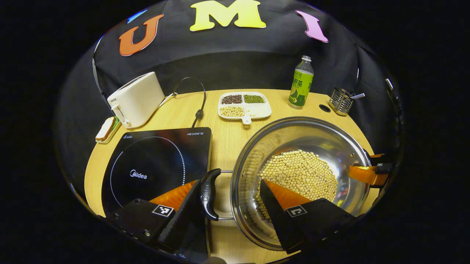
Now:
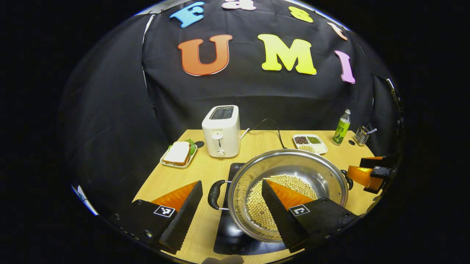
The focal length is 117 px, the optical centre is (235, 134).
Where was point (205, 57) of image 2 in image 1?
[137, 38]
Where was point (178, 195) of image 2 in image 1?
on the gripper
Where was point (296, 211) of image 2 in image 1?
on the gripper
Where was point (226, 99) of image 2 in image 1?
[154, 68]
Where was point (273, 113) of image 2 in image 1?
[206, 73]
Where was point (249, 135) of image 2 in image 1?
[173, 100]
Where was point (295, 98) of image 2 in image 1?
[234, 52]
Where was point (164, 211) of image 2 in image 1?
on the gripper
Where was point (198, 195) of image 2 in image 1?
on the gripper
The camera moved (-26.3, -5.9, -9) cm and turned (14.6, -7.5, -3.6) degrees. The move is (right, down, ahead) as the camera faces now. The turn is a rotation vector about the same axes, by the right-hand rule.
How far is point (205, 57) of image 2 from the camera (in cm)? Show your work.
Same point in image 1: (137, 38)
Lens distortion: too large to triangulate
Estimated depth ≈ 48.3 cm
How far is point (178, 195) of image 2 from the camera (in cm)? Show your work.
Same point in image 1: it moves with the camera, so can't triangulate
Estimated depth ≈ 9.7 cm
